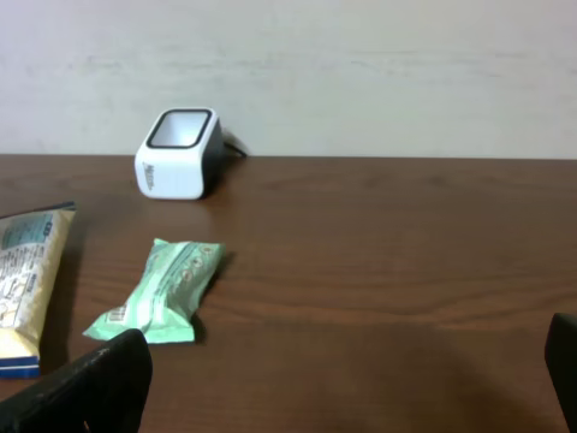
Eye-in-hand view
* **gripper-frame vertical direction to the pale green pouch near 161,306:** Down
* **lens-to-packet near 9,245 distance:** 34.7 cm
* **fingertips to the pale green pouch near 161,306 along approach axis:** 15.8 cm
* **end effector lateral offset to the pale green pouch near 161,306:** 13.0 cm to the left
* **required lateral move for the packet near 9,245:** Left
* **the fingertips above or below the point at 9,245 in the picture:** Below
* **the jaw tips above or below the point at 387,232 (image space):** Below
